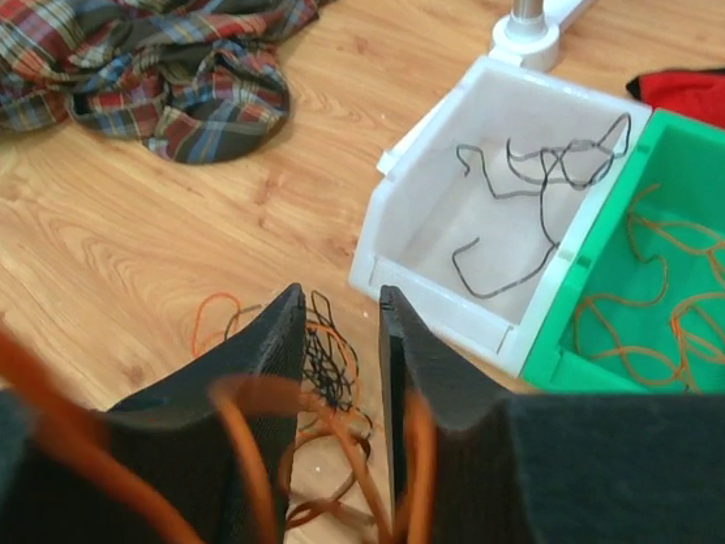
1. Trimming one side off the image so that the plaid shirt seen at (145, 35) stays in, which side goes, the right or left?
right
2. If a hook dragged the plaid shirt seen at (145, 35) horizontally until it reached the nearer side edge of the picture, would it move right or left?
left
